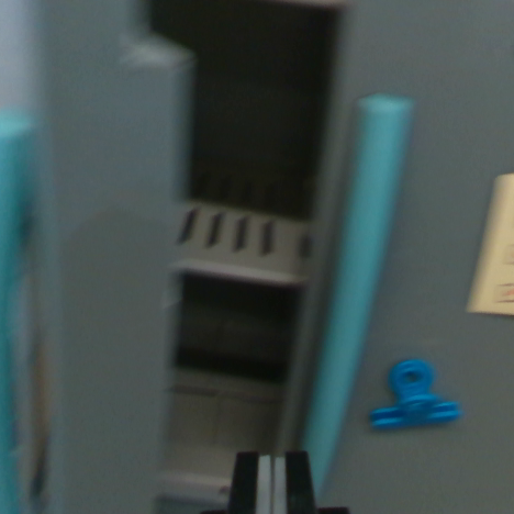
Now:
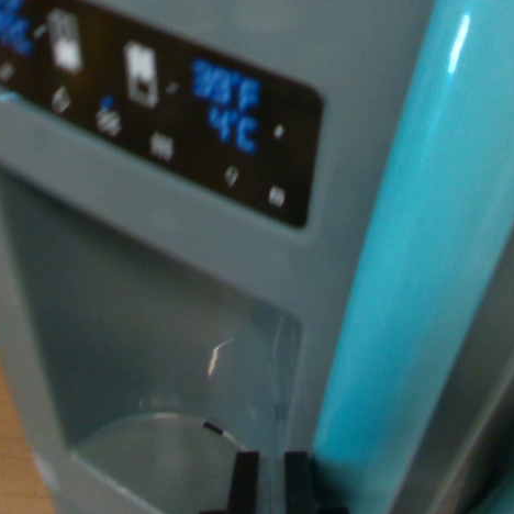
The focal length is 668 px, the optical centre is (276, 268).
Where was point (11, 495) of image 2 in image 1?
out of view
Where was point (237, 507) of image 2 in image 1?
on the gripper
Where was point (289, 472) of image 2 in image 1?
on the gripper
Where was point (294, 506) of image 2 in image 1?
on the gripper
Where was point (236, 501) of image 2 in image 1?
on the gripper
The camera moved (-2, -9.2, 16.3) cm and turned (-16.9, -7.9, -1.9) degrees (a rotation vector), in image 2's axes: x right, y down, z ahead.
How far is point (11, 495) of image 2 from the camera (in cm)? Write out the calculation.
Same point in image 1: out of view, so can't triangulate
Estimated depth ≈ 50.0 cm
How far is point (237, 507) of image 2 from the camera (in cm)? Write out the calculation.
Same point in image 1: it moves with the camera, so can't triangulate
Estimated depth ≈ 12.0 cm
